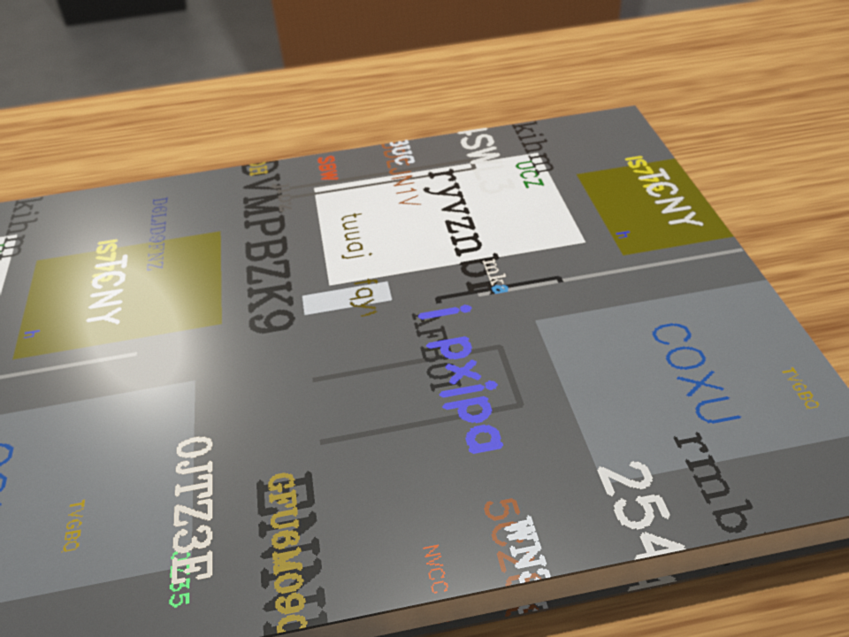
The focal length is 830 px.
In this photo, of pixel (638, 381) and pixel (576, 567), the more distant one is pixel (638, 381).
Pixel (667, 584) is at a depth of 165 mm.
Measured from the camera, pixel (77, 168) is 294 mm away.
